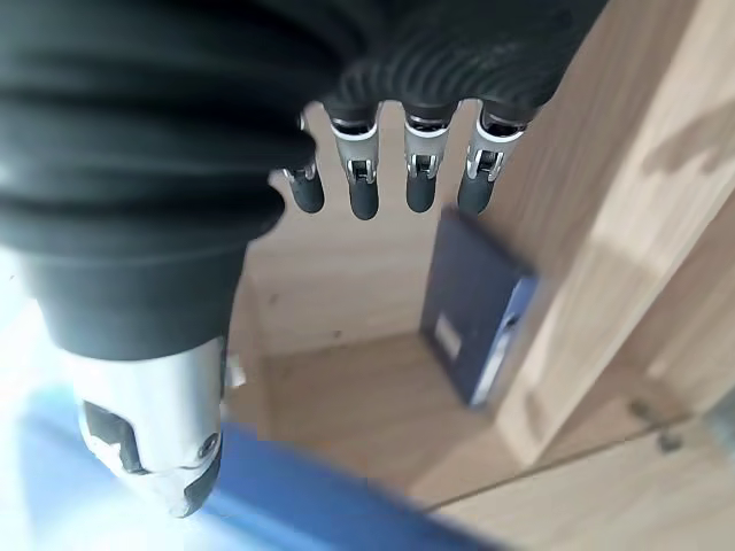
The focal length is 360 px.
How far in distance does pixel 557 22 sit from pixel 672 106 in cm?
35.9

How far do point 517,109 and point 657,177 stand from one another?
12.60 inches

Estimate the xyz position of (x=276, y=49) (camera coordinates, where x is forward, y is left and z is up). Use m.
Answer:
(0.047, 0.010, 0.031)

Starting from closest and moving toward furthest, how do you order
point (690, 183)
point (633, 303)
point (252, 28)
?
point (252, 28) < point (690, 183) < point (633, 303)

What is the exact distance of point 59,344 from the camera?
0.060 m

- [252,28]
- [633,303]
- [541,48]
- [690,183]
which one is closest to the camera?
[252,28]

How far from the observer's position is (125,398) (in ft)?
0.217

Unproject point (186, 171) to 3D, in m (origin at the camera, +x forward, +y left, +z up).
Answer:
(0.049, 0.022, 0.016)

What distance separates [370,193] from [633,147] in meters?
0.320

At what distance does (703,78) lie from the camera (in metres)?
0.285

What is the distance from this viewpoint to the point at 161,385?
0.067 meters

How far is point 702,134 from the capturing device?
0.292m

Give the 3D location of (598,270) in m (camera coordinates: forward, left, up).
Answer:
(0.391, -0.265, 0.022)

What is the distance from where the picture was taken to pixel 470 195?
0.174 metres

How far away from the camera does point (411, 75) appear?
0.071 m

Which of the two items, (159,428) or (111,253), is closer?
(111,253)

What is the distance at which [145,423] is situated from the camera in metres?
0.070

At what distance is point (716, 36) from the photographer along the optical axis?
0.889 feet

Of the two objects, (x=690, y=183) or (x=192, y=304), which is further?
(x=690, y=183)

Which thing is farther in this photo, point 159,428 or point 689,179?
point 689,179

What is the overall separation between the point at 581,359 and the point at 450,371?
0.258 meters

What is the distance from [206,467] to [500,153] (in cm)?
14.8

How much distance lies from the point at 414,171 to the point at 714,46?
304 mm
